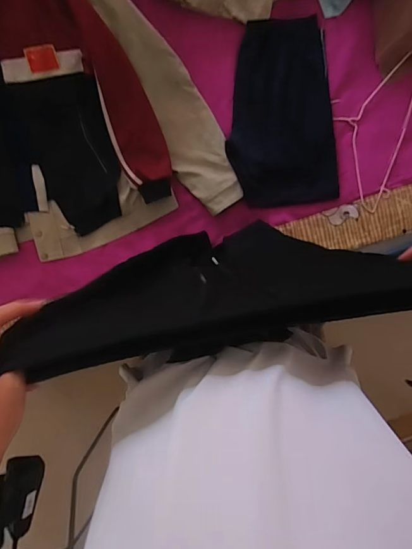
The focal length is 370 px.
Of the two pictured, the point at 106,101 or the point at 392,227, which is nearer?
the point at 106,101

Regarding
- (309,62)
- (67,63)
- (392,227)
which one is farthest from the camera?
(392,227)

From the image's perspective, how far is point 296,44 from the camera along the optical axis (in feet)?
2.910

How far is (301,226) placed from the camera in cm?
100.5

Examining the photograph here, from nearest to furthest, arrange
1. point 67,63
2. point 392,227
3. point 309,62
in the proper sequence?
point 67,63
point 309,62
point 392,227

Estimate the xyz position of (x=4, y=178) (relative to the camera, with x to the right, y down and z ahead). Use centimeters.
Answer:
(-49.5, -23.5, 91.3)

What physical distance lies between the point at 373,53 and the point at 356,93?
4.02 inches

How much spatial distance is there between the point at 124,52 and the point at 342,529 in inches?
36.49

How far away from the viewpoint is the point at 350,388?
1.245 ft

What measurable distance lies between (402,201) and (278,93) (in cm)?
44.2

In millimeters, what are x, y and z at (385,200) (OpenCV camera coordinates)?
(485, -199, 1008)

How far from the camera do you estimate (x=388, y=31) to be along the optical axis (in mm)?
928

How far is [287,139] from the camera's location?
3.160ft

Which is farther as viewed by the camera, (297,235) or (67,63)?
(297,235)

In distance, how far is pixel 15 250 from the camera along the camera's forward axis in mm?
958

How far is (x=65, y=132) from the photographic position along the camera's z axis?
0.885 meters

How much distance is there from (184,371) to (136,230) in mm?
618

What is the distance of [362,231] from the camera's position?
1.019m

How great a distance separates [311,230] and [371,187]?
7.71 inches

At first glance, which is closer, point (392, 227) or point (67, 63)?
point (67, 63)

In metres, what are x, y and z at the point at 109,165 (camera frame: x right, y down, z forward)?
(-0.235, -0.268, 0.908)

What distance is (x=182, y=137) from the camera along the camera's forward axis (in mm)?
933

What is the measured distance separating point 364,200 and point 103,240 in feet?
2.320
